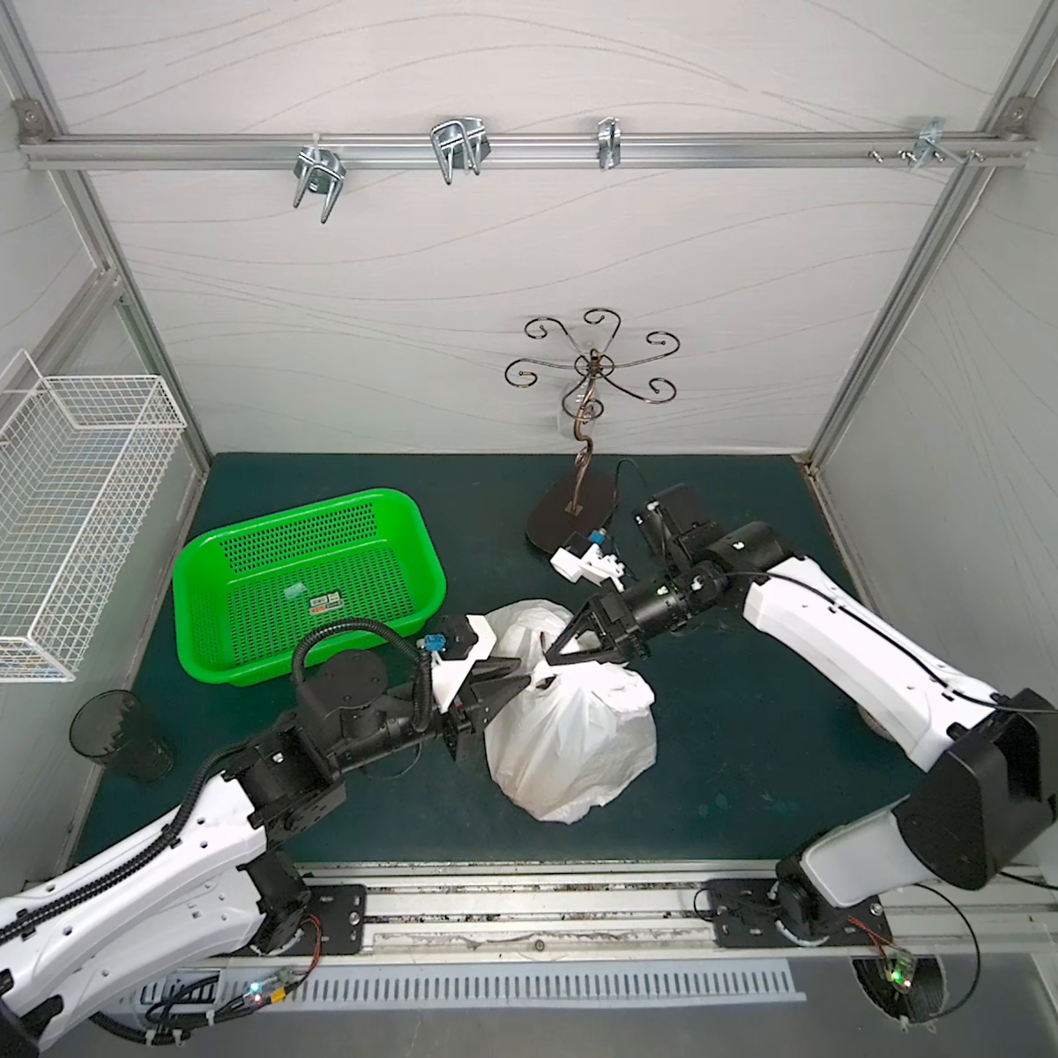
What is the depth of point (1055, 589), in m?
0.76
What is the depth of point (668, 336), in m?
0.94
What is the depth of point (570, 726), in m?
0.67
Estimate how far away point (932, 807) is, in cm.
45.0
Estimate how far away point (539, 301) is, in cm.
100.9
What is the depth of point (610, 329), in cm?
95.7
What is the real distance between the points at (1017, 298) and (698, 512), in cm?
56.8
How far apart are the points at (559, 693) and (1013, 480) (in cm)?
65.3
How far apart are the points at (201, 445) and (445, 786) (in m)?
0.78
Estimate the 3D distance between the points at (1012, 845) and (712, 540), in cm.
31.5
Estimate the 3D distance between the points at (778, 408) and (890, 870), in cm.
83.5
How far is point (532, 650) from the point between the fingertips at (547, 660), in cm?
3.4
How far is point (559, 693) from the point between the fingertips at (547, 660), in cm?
3.7
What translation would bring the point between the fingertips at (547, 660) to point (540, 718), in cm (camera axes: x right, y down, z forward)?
-0.7, 6.2, -0.3
